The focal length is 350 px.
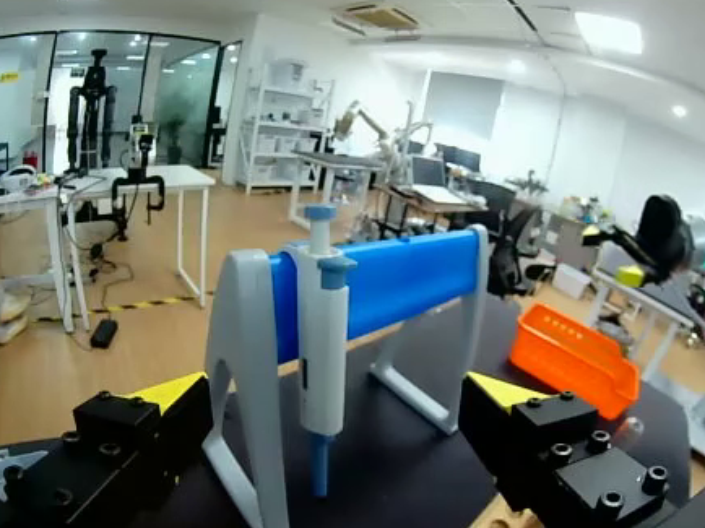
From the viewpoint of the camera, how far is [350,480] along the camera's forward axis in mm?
338

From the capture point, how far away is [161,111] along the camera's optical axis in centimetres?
444.8

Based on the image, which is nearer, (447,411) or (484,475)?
(484,475)

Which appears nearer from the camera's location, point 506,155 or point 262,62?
point 262,62

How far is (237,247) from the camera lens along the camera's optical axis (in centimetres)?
270.7

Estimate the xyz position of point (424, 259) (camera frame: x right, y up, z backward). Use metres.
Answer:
(0.063, 0.004, -0.299)

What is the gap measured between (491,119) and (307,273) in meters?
5.83

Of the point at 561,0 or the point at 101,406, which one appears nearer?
the point at 101,406

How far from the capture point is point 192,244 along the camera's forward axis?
2599mm

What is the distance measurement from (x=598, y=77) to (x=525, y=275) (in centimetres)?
305.6

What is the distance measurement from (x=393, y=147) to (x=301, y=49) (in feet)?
9.03

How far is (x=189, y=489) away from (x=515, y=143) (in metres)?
5.73

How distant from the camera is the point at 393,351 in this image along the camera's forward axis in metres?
0.50

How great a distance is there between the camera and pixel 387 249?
26.6cm

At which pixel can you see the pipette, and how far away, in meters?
(320,333), 0.194 meters

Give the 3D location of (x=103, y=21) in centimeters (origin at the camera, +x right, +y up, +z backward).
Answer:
(-357.9, 351.3, -307.0)

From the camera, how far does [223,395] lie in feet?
0.91

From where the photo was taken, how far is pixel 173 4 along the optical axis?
317.5cm
